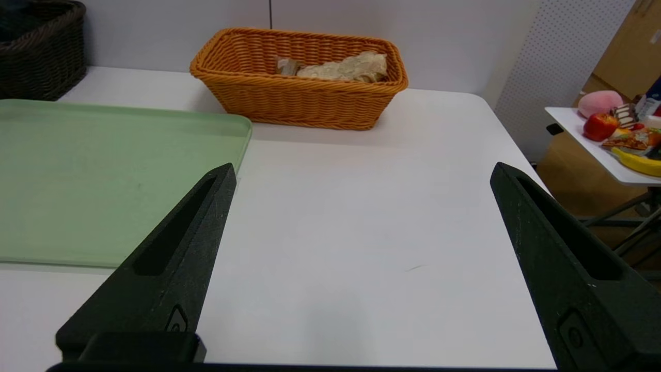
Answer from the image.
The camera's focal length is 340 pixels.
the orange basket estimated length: 27.7 cm.
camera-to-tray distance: 40.0 cm.
